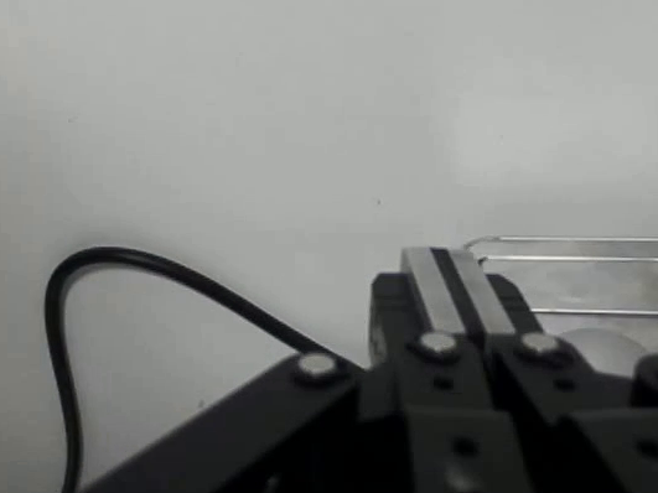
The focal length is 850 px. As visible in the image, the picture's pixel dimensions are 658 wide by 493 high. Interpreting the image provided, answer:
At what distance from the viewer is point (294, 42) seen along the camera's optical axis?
0.281 m

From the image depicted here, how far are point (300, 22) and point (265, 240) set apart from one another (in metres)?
0.093

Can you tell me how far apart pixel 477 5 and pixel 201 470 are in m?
0.205

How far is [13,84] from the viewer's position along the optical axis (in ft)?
1.003

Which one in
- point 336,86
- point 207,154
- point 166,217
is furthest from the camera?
point 166,217

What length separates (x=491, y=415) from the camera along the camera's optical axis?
10.4cm

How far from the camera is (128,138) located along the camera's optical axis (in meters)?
0.314

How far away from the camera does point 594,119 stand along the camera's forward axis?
28.4cm

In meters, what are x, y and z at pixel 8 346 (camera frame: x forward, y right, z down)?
(0.394, -0.152, 0.047)

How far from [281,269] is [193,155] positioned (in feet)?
0.198

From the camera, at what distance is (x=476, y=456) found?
96 millimetres

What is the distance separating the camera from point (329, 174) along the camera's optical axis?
311 millimetres

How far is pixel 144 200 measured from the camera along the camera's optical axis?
1.082ft

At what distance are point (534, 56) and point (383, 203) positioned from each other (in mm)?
77

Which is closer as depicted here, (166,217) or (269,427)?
(269,427)

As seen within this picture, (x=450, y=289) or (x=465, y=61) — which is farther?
(x=465, y=61)

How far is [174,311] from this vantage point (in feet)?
1.196

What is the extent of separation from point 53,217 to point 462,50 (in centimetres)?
17.8

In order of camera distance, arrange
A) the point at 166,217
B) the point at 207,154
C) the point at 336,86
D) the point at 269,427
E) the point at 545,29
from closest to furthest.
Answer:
the point at 269,427 → the point at 545,29 → the point at 336,86 → the point at 207,154 → the point at 166,217

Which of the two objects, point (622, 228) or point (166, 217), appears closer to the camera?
point (622, 228)

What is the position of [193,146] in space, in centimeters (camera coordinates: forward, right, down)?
(31.2, -5.1, -3.7)

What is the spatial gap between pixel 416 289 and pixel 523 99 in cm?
14.8

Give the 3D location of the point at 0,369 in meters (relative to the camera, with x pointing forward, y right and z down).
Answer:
(0.406, -0.160, 0.060)
